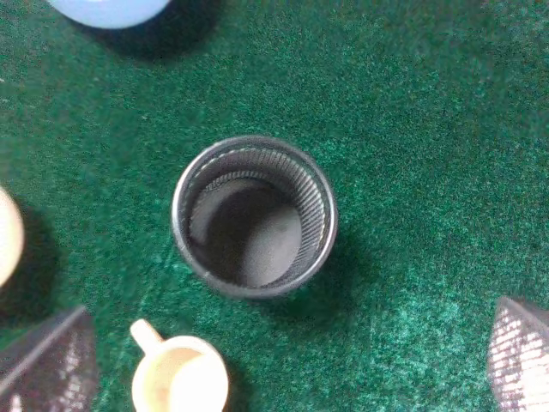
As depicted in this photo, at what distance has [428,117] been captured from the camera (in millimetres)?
418

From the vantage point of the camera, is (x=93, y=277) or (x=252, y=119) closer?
(x=93, y=277)

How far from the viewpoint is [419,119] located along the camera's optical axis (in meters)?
0.42

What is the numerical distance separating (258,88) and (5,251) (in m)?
0.21

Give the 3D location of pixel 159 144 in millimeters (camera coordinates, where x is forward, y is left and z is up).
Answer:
(386, 86, 46)

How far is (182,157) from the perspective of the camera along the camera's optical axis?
1.269 ft

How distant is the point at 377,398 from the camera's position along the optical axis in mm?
373

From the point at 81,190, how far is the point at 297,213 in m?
0.15

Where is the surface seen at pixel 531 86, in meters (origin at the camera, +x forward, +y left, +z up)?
(0.435, -0.210, 0.099)

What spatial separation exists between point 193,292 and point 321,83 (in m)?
0.19

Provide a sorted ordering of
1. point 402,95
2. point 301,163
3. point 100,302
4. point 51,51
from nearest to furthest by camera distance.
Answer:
point 301,163 < point 100,302 < point 51,51 < point 402,95

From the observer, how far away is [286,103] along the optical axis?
40.4 centimetres

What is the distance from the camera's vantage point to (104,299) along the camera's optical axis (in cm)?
36.1

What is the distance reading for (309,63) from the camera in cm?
41.3

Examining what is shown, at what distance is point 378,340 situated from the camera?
381 millimetres

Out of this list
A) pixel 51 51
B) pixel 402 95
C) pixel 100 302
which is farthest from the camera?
pixel 402 95

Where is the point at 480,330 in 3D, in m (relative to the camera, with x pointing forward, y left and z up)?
(0.392, -0.152, -0.092)

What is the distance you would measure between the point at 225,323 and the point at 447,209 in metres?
0.19

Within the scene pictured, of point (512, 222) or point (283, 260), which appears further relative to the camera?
point (512, 222)

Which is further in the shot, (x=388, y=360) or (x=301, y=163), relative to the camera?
(x=388, y=360)

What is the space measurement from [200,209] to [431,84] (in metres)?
0.21

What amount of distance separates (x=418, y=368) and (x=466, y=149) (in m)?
0.17

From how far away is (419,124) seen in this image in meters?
0.42
